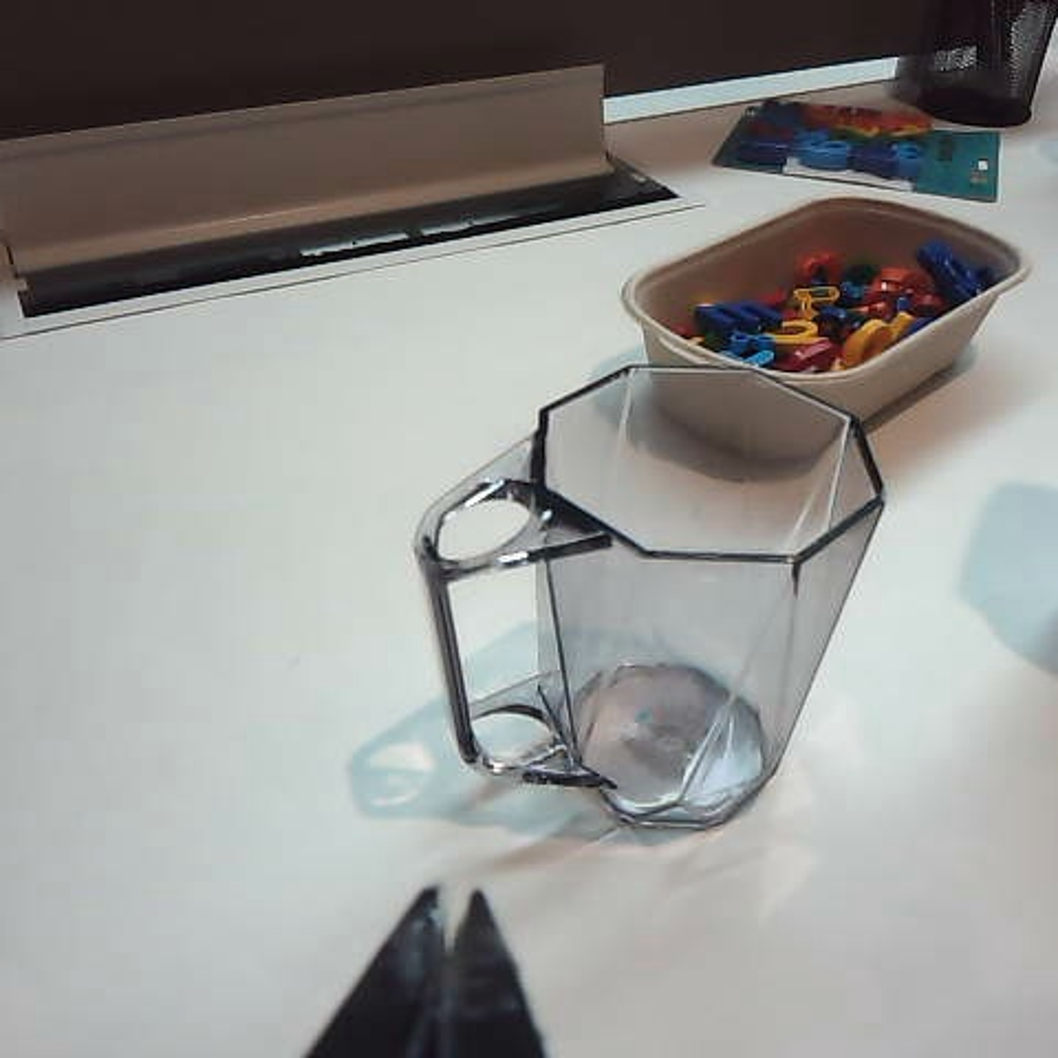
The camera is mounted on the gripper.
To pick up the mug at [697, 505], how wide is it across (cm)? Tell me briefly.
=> The width of the mug at [697, 505] is 9.7 cm.
